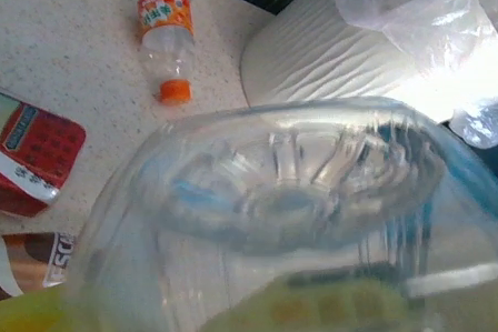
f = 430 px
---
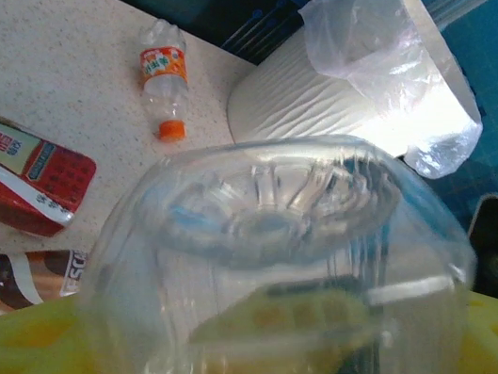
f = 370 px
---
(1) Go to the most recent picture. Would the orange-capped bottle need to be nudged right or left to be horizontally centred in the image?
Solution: Right
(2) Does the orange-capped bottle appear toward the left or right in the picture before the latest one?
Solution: Left
